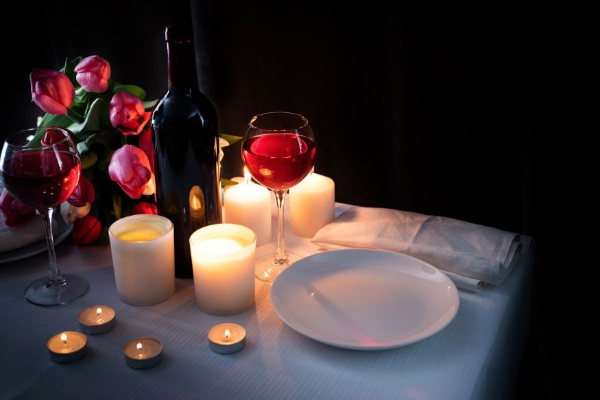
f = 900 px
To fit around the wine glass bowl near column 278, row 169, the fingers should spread 0.07 m.
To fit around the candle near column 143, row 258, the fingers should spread 0.07 m.
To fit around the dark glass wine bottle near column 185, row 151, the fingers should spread 0.07 m.
